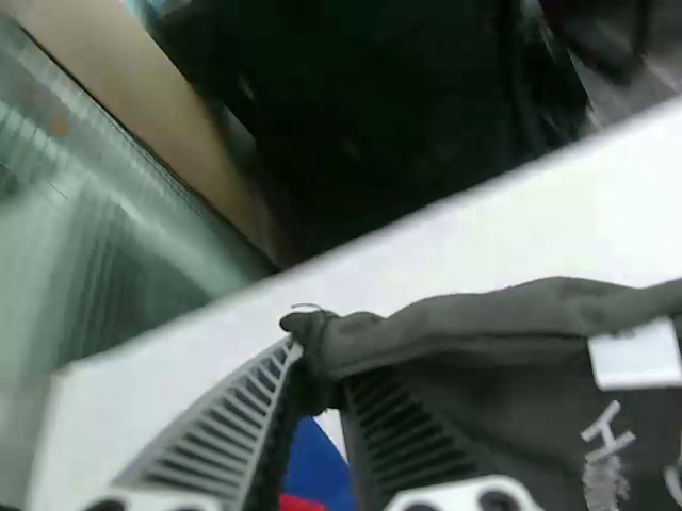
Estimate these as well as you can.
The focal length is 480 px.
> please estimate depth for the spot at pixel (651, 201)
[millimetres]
~433 millimetres
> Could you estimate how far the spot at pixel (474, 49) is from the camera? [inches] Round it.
~29 inches
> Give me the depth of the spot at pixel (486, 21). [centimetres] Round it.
~70 centimetres
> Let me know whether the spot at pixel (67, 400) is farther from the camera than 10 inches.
Yep
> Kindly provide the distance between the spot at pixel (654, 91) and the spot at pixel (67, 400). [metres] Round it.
~1.59 metres
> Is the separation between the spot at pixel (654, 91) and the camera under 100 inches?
Yep
